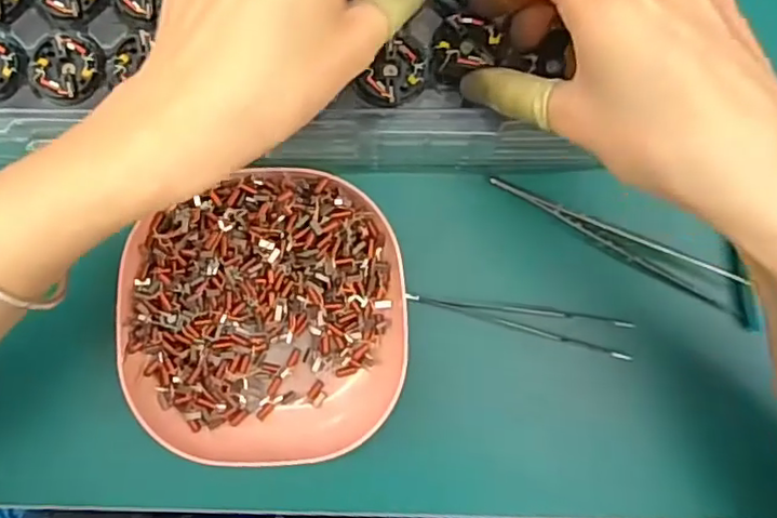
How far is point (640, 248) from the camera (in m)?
0.316
